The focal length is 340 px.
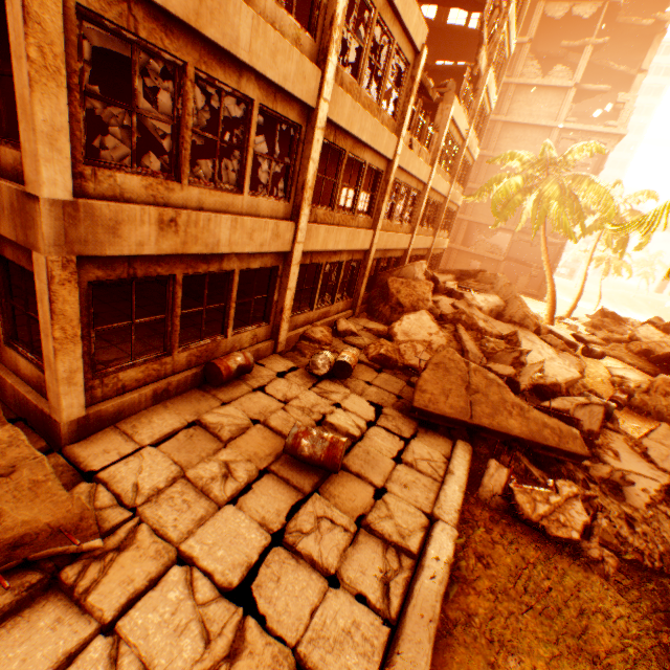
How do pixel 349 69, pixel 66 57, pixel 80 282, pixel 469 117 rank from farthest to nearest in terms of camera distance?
pixel 469 117, pixel 349 69, pixel 80 282, pixel 66 57

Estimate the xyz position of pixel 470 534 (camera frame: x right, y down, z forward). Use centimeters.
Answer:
(212, 311, 523)

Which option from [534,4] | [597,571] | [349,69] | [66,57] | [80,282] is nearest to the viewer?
[66,57]

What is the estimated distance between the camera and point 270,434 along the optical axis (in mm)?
6051

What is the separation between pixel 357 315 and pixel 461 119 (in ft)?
38.7

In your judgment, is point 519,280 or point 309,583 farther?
point 519,280

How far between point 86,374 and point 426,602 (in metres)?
5.51

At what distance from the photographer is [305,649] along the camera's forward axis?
3.33 meters

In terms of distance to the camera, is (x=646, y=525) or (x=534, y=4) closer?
(x=646, y=525)

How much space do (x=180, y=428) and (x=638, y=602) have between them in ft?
24.9

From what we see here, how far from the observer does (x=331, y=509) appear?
187 inches

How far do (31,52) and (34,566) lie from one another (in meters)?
5.15

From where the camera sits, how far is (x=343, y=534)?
4.47 metres

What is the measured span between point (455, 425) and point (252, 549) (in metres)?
4.93

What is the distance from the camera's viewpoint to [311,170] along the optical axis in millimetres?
7562

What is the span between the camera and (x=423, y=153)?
1405cm

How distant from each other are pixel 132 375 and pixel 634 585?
31.2ft

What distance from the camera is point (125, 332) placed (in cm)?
759

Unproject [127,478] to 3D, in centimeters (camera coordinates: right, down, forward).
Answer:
(-285, 198, 460)

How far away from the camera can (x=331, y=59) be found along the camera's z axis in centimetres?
682

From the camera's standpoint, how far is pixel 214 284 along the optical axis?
12312 millimetres

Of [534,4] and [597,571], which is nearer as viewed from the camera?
[597,571]

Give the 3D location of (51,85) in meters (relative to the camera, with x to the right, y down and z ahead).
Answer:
(-2.92, -2.57, 3.45)
